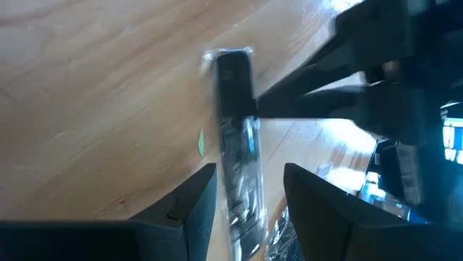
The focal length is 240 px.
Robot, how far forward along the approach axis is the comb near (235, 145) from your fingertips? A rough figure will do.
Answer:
2 cm
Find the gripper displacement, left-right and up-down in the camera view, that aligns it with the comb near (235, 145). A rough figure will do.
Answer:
1 cm to the left; 0 cm up
